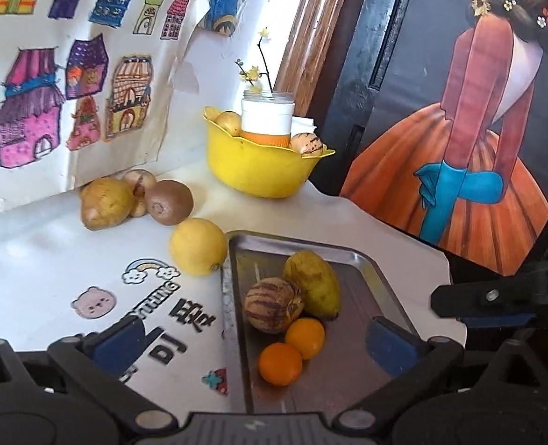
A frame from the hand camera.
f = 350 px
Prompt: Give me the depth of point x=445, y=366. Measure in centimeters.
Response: Approximately 7.6 centimeters

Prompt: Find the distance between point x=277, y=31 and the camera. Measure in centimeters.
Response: Approximately 57.7 centimeters

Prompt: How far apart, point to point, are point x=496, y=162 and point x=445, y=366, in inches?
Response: Approximately 34.4 inches

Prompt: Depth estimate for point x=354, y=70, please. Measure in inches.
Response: Approximately 30.0 inches

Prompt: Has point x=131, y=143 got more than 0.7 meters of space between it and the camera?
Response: No

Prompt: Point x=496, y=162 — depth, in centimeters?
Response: Approximately 74.6 centimeters

